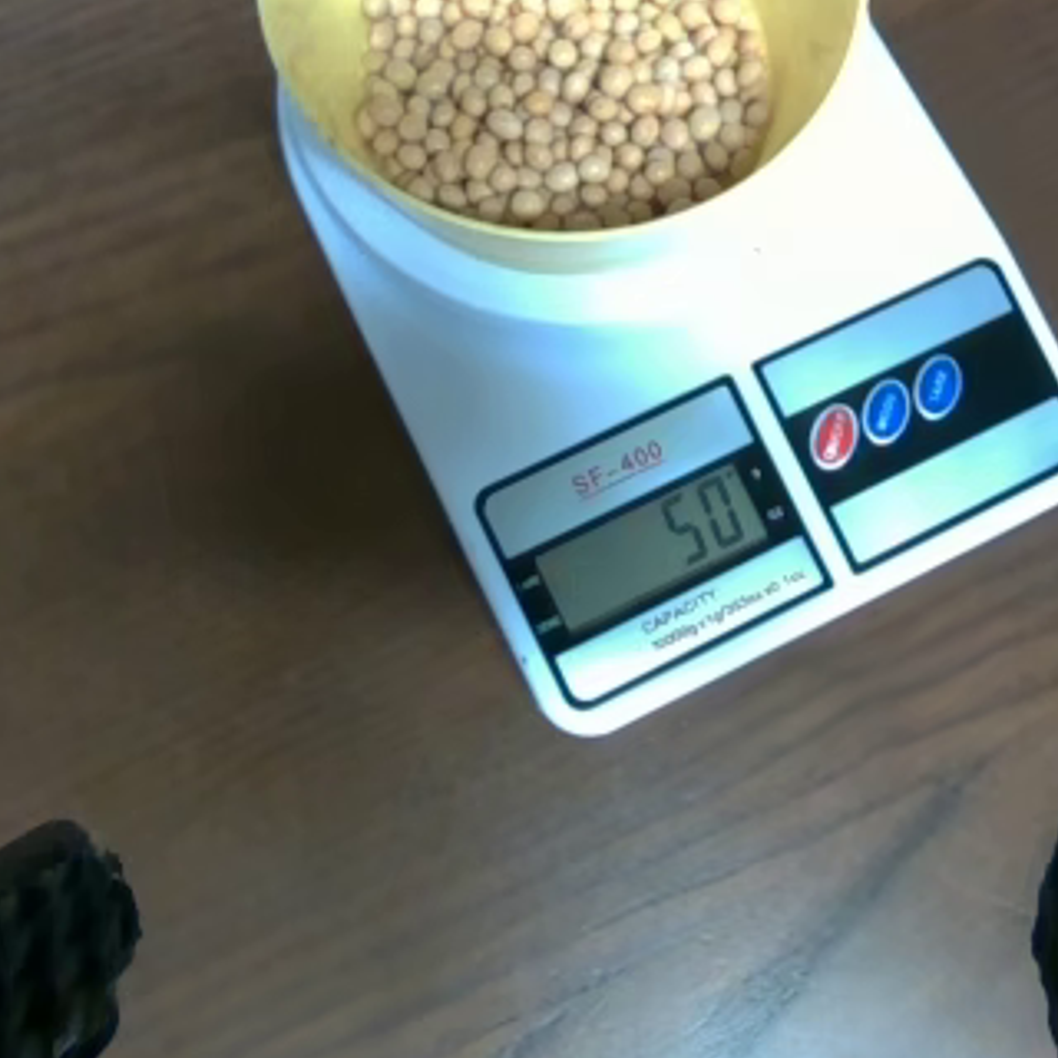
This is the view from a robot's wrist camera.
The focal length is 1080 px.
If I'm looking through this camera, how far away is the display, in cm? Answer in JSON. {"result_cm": 24.9}
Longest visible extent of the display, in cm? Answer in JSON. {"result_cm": 5.1}
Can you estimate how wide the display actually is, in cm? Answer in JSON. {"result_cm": 2.0}
